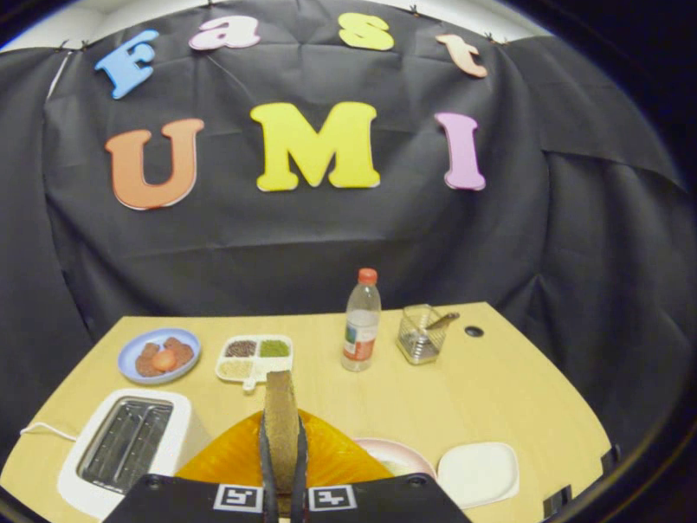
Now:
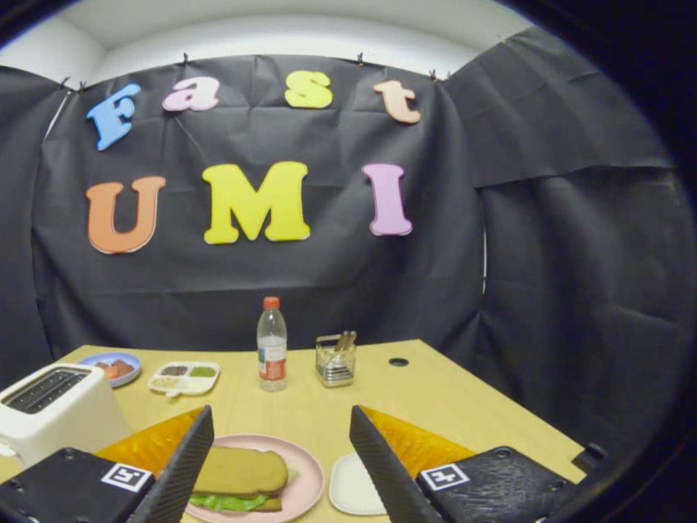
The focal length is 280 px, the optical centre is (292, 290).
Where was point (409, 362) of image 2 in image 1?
[483, 332]
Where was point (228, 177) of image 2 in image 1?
[282, 117]
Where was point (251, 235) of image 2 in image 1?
[313, 180]
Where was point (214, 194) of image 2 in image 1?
[267, 135]
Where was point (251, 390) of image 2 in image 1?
[333, 369]
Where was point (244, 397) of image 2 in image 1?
[328, 379]
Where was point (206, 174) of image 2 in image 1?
[255, 113]
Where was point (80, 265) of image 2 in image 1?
[109, 226]
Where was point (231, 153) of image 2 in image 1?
[284, 92]
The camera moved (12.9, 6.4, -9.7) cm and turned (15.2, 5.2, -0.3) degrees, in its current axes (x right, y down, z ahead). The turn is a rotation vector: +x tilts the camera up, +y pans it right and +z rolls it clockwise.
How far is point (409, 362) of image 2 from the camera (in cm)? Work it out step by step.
Same point in image 1: (483, 332)
Lens distortion: too large to triangulate
Estimated depth ≈ 66.8 cm
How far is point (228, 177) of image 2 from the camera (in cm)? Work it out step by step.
Same point in image 1: (282, 117)
Lens distortion: too large to triangulate
Estimated depth ≈ 87.1 cm
